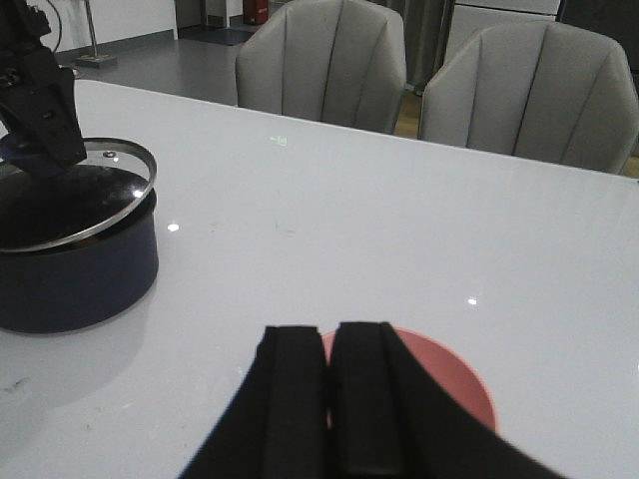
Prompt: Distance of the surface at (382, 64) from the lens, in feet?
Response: 4.2 ft from the camera.

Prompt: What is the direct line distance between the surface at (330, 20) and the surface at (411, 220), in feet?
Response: Around 3.1 ft.

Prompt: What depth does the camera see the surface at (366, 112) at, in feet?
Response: It's about 4.4 ft away.

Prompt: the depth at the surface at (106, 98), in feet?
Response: It's 3.2 ft away.

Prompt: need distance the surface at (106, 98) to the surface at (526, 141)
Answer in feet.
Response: Close to 3.2 ft.

